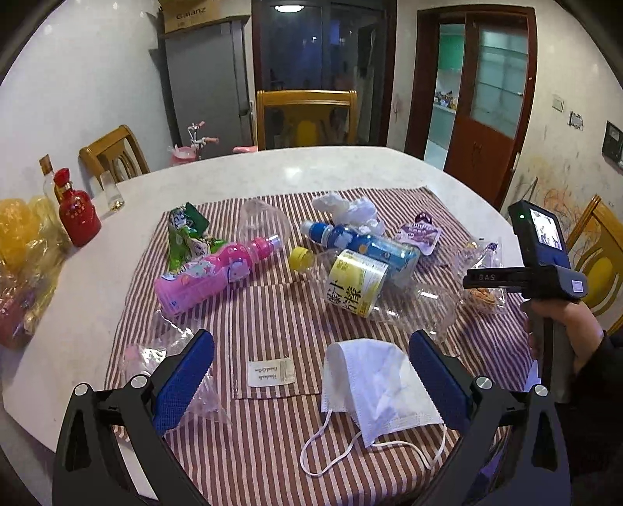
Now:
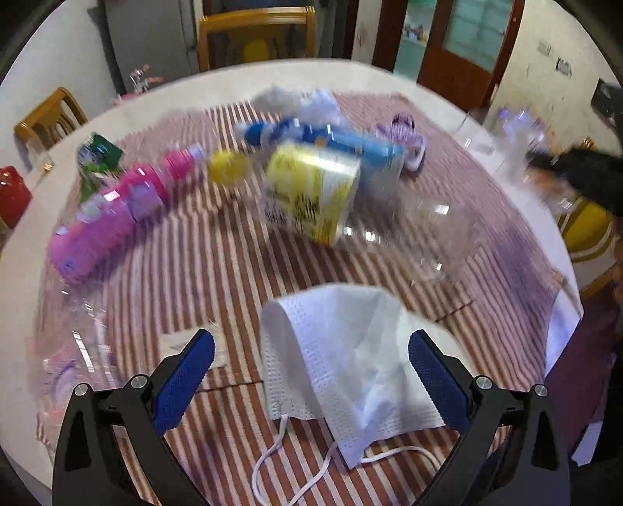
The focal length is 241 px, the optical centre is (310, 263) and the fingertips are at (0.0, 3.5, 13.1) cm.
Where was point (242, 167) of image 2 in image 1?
[310, 260]
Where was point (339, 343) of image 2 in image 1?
[366, 370]
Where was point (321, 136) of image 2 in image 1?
[364, 243]
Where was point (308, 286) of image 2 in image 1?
[348, 339]
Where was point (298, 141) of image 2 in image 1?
[349, 246]
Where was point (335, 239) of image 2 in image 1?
[368, 313]
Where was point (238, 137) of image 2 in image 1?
[303, 232]
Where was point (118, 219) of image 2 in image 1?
[217, 280]
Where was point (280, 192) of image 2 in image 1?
[338, 284]
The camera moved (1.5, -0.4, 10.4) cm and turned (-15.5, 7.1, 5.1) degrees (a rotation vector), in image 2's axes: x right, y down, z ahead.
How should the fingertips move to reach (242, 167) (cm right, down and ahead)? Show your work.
Same point in image 1: (310, 260)
Lens distortion: too large to triangulate
Depth by eye ≈ 17.3 cm
Right of the camera ≈ -5.3 cm
Down from the camera ≈ -7.5 cm
From the fingertips = (right, down, depth) − fingertips = (-5.3, -7.5, 17.3) − (0.0, 3.5, 13.1) = (-5.3, -11.0, 4.2) cm
Between the fingers? no
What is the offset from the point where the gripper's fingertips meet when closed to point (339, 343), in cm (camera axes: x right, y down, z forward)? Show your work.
Same point in image 1: (366, 370)
Lens distortion: too large to triangulate
Depth by eye ≈ 10.7 cm
Right of the camera ≈ 1.4 cm
Down from the camera ≈ 3.7 cm
From the fingertips = (right, down, depth) − fingertips = (1.4, 3.7, 10.7) − (0.0, 3.5, 13.1) = (1.4, 0.2, -2.4) cm
Between the fingers? yes
